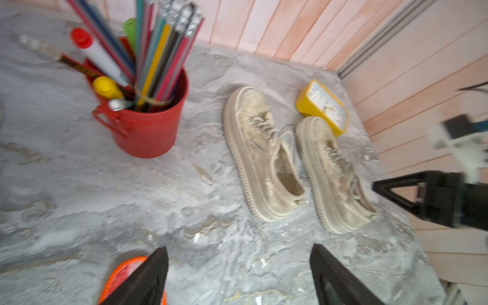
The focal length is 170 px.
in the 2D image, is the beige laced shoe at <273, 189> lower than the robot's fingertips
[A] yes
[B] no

B

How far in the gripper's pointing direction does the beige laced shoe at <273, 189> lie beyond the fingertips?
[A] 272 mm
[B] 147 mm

B

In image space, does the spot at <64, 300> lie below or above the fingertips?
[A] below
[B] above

A

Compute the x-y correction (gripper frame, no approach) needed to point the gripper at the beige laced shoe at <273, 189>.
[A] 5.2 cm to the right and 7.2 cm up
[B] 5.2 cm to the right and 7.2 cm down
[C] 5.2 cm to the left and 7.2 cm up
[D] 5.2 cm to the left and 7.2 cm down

B

